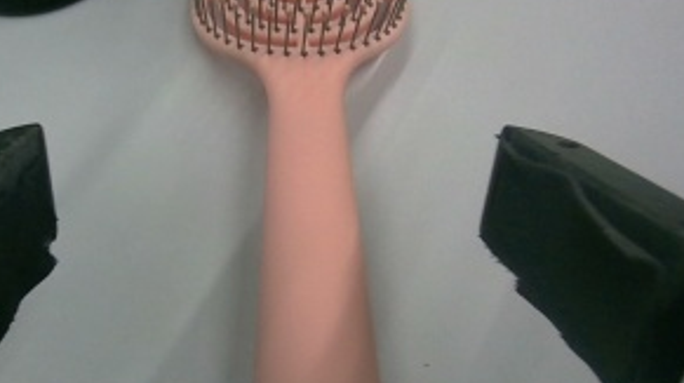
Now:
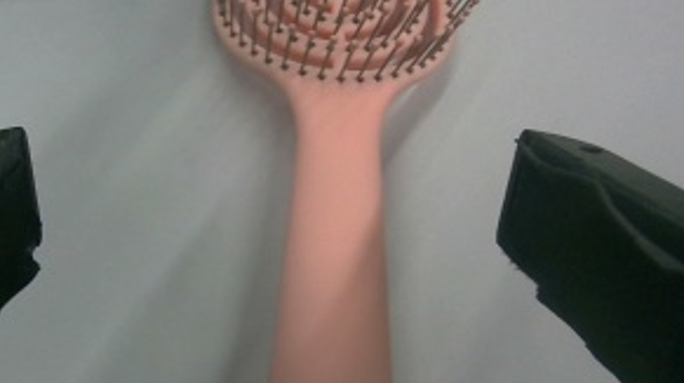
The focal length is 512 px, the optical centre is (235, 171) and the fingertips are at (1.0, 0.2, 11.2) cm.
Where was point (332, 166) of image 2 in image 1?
[298, 131]
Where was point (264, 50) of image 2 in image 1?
[235, 38]
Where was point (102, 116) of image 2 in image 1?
[99, 116]
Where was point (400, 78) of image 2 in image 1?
[358, 50]
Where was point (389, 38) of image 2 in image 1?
[346, 18]
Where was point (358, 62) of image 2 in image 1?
[319, 39]
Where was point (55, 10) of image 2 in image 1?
[54, 30]
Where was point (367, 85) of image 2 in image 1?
[328, 57]
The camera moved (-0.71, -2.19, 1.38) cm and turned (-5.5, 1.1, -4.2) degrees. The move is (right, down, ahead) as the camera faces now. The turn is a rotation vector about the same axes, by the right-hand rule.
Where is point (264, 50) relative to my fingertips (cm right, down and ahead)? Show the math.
Match in image 1: (235, 38)
Lens distortion: small
Corrected for the turn = (235, 38) rotated by (5.5, -1.1, 4.2) degrees = (237, -16)
Parallax in y = -16 - 50 = -66 px
Pixels from centre = -16 - 171 = -187 px
Depth = (focal length * move down - pixels from centre * move ahead) / parallax = (512 * (-2.19) - (-187) * 1.38) / (-66) = (-1121.28 - (-258.06)) / (-66) = -863.22 / (-66) = 13.1 cm
Right of the camera = (x - centre x) * depth / focal length = (264 - 235) * 13.1 / 512 = 0.7 cm
Down from the camera = (y - centre y) * depth / focal length = (50 - 171) * 13.1 / 512 = -3.1 cm
From the fingertips = (right, down, depth) - fingertips = (0.7, -3.1, 13.1) - (1.0, 0.2, 11.2) = (-0.3, -3.3, 1.9) cm
Would closing now pinch that exact spot? no
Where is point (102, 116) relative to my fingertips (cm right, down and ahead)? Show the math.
Match in image 1: (99, 116)
Lens distortion: small
Corrected for the turn = (99, 116) rotated by (5.5, -1.1, 4.2) degrees = (92, 55)
Parallax in y = 55 - 116 = -61 px
Pixels from centre = 55 - 171 = -116 px
Depth = (focal length * move down - pixels from centre * move ahead) / parallax = (512 * (-2.19) - (-116) * 1.38) / (-61) = (-1121.28 - (-160.08)) / (-61) = -961.2 / (-61) = 15.8 cm
Right of the camera = (x - centre x) * depth / focal length = (102 - 235) * 15.8 / 512 = -4.1 cm
Down from the camera = (y - centre y) * depth / focal length = (116 - 171) * 15.8 / 512 = -1.7 cm
From the fingertips = (right, down, depth) - fingertips = (-4.1, -1.7, 15.8) - (1.0, 0.2, 11.2) = (-5.1, -1.9, 4.6) cm
Would closing now pinch that exact spot? no
